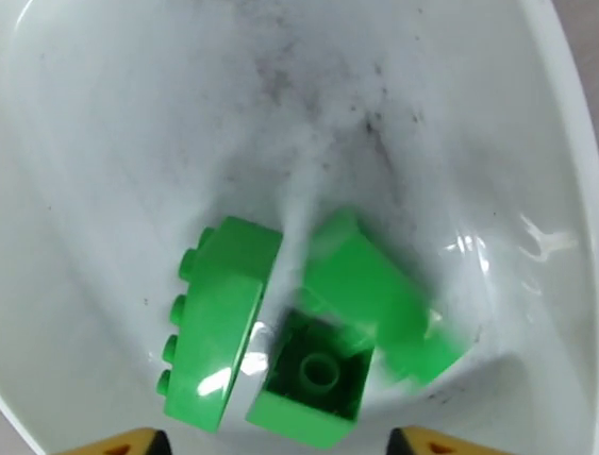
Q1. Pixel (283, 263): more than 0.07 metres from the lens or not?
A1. Yes.

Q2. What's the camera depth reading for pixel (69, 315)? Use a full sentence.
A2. The estimated depth of pixel (69, 315) from the camera is 0.145 metres.

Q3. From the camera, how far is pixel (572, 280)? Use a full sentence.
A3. The distance between the camera and pixel (572, 280) comes out to 0.081 metres.

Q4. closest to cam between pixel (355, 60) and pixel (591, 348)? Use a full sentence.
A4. Between pixel (355, 60) and pixel (591, 348), the one more in the foreground is pixel (591, 348).

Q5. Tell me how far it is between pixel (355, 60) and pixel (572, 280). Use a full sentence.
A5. Measured in 3D, the distance from pixel (355, 60) to pixel (572, 280) is 0.082 metres.

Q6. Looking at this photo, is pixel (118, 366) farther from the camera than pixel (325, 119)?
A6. Yes.

